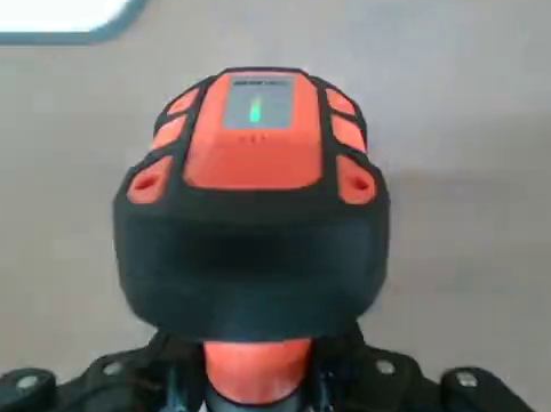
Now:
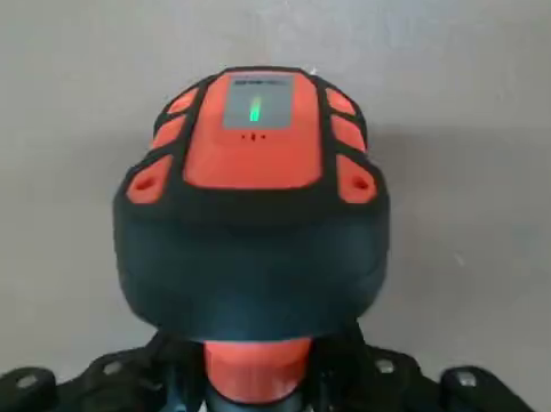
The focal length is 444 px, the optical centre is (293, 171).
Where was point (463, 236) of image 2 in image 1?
[416, 279]
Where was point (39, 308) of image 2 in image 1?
[102, 315]
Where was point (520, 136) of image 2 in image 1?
[458, 209]
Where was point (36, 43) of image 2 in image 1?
[121, 127]
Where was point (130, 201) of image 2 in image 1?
on the gripper
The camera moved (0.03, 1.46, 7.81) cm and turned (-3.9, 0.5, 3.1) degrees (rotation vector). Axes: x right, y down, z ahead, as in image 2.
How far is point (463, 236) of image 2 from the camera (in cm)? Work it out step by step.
In image 1: (416, 279)
Lens distortion: small
With the camera's turn undone = (416, 279) rotated by (3.9, -0.5, -3.1) degrees = (415, 241)
Parallax in x = 415 - 463 = -48 px
Pixels from centre = 415 - 293 = 122 px
Depth = (focal length · move right - pixels from centre · move ahead) / parallax = (444 · 0.03 - 122 · 7.81) / (-48) = (13.32 - 952.82) / (-48) = -939.5 / (-48) = 19.6 cm
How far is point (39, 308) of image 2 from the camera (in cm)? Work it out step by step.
In image 1: (102, 315)
Lens distortion: small
With the camera's turn undone = (102, 315) rotated by (3.9, -0.5, -3.1) degrees = (108, 293)
Parallax in x = 108 - 39 = 69 px
Pixels from centre = 108 - 293 = -185 px
Depth = (focal length · move right - pixels from centre · move ahead) / parallax = (444 · 0.03 - (-185) · 7.81) / 69 = (13.32 - (-1444.85)) / 69 = 1458.17 / 69 = 21.1 cm
